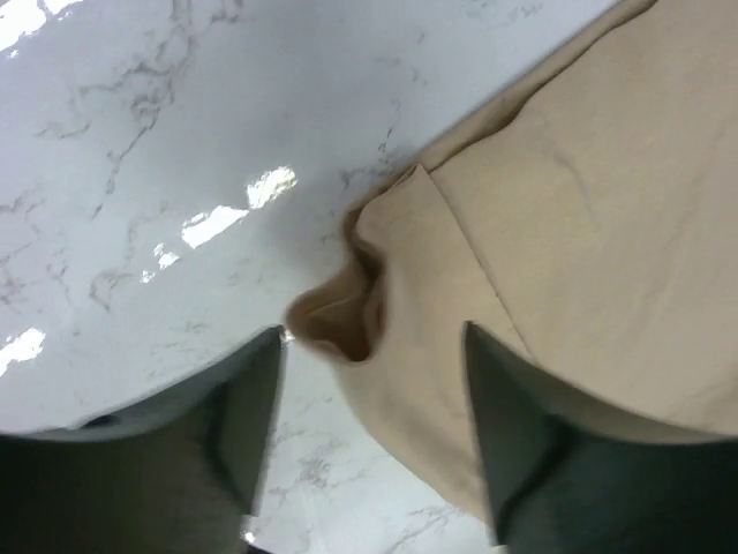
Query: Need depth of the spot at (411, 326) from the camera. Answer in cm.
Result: 24.7 cm
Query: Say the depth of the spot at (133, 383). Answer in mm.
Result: 208 mm
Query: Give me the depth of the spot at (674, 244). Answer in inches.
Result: 10.8 in
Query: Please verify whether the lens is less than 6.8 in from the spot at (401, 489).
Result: No
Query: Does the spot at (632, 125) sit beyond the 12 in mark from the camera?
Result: No
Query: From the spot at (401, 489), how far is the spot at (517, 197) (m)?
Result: 0.244 m
